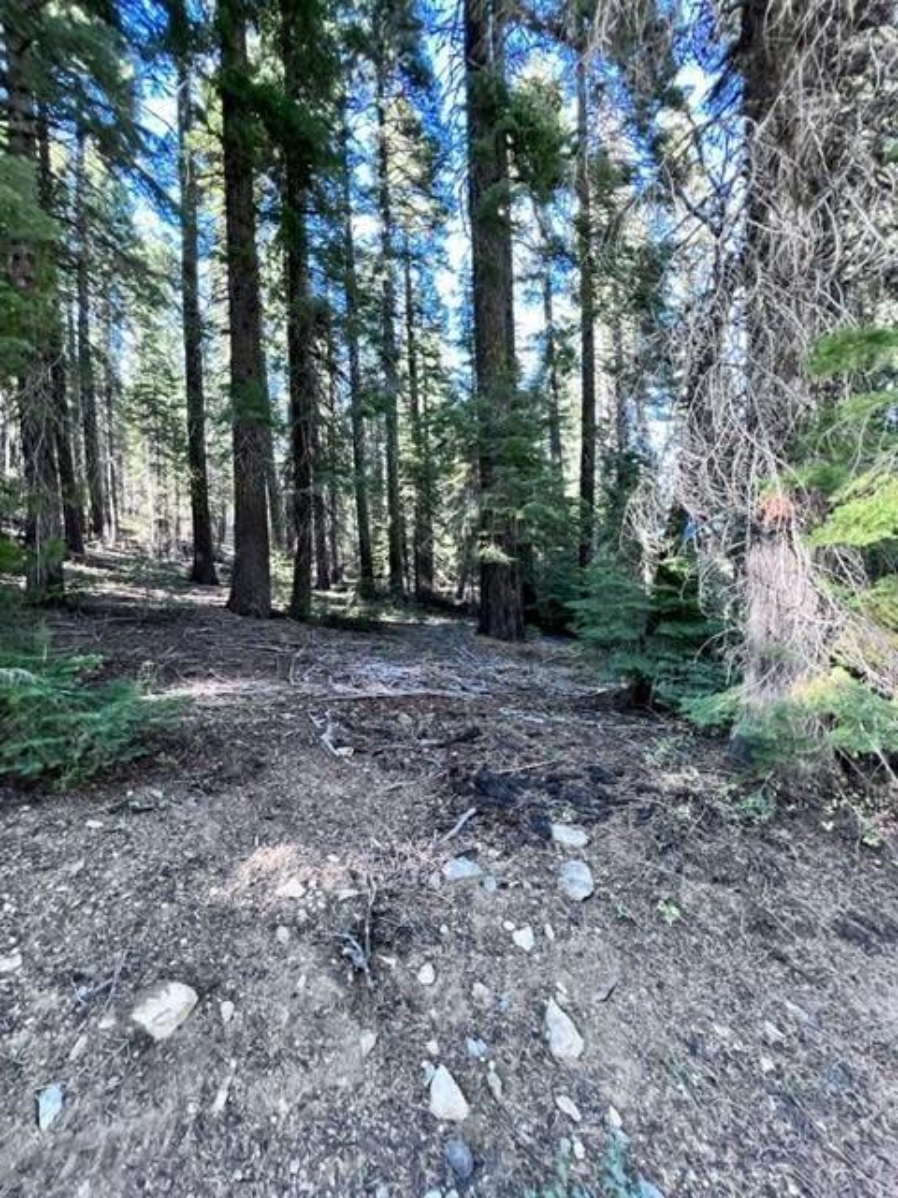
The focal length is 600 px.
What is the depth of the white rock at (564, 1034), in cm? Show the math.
Edges: (546, 1004), (577, 1060)
Real size ~ 20.8 cm
Size in the image = sqrt((577 - 546)**2 + (1060 - 1004)**2) = 64 px
Distance from the camera = focal length * real size / size in the image = 600 * 20.8 / 64 = 195.0 cm
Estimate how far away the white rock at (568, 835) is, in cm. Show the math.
Edges: (551, 835), (588, 839)
Real size ~ 17.5 cm
Size in the image = sqrt((588 - 551)**2 + (839 - 835)**2) = 37 px
Distance from the camera = focal length * real size / size in the image = 600 * 17.5 / 37 = 283.8 cm
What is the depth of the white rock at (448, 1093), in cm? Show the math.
Edges: (434, 1069), (461, 1122)
Real size ~ 17.1 cm
Size in the image = sqrt((461 - 434)**2 + (1122 - 1069)**2) = 59 px
Distance from the camera = focal length * real size / size in the image = 600 * 17.1 / 59 = 173.9 cm
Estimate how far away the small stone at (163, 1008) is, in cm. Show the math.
Edges: (183, 982), (144, 1034)
Real size ~ 19.5 cm
Size in the image = sqrt((183 - 144)**2 + (1034 - 982)**2) = 65 px
Distance from the camera = focal length * real size / size in the image = 600 * 19.5 / 65 = 180.0 cm
